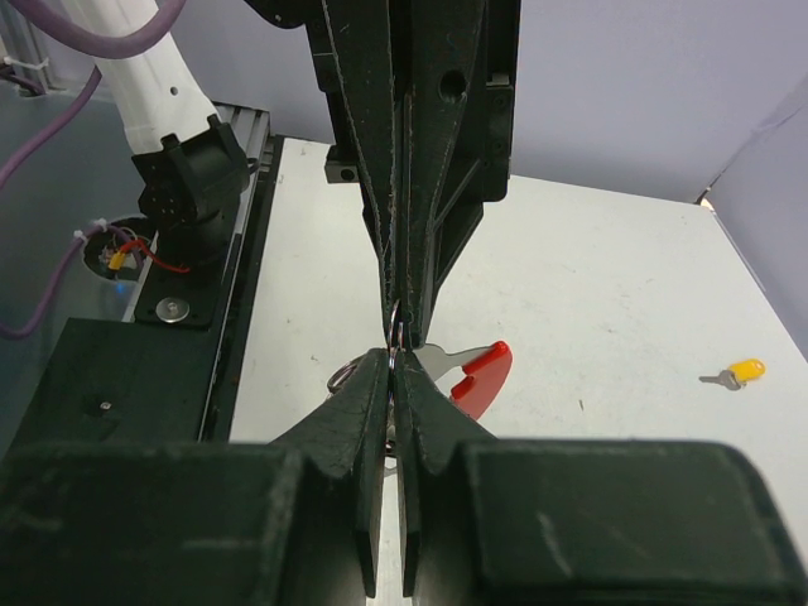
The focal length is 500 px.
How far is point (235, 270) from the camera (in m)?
0.533
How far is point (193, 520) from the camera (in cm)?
3.0
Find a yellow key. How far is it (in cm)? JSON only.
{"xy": [748, 371], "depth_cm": 59.2}
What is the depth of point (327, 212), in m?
0.624
